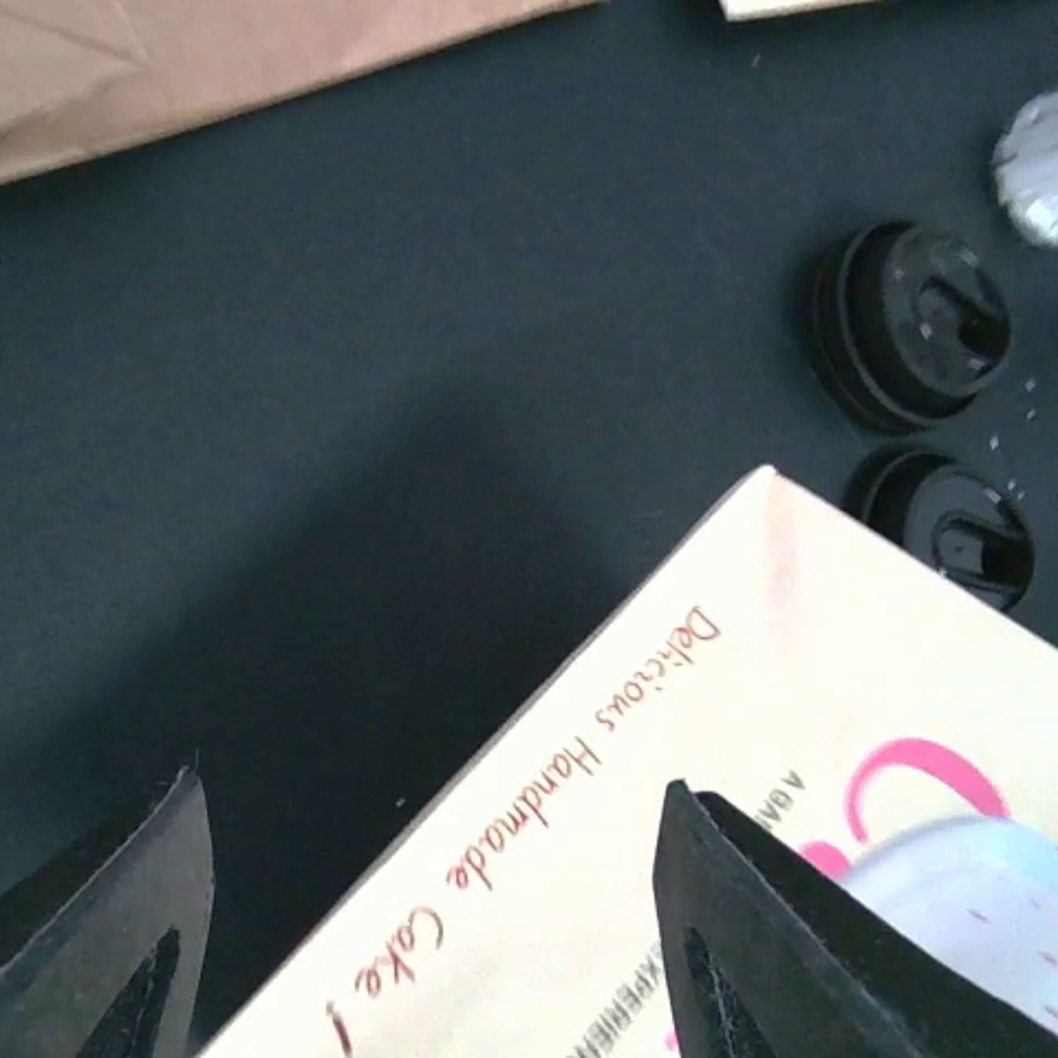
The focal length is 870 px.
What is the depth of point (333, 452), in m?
0.28
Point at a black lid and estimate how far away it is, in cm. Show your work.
Location: (909, 314)
Edges: (850, 241), (959, 410)
Apparent size = √((959 - 850)² + (410 - 241)²) = 201 px
True size ≈ 8.1 cm
Distance = focal length × true size / apparent size = 870 × 8.1 / 201 = 35.1 cm
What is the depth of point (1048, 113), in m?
0.39
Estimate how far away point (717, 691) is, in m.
0.19
